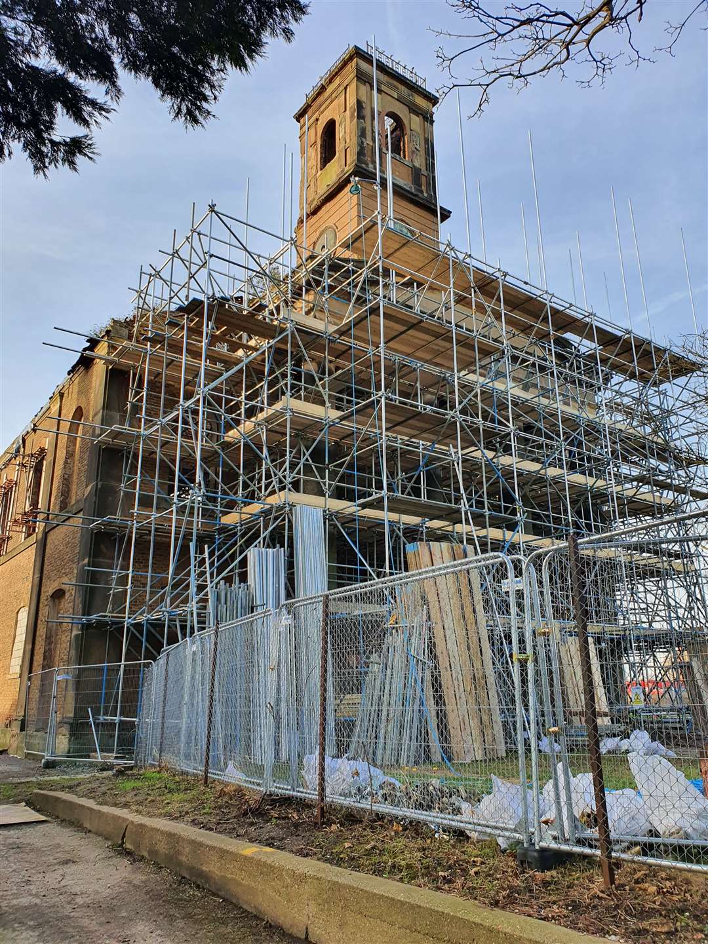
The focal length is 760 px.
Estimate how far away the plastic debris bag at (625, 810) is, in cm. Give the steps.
Endpoints: (628, 788), (628, 837)
Physical size ≈ 28.2 cm
Apparent size = 837 − 788 = 49 px
Distance = focal length × physical size / apparent size = 760 × 28.2 / 49 = 437.4 cm
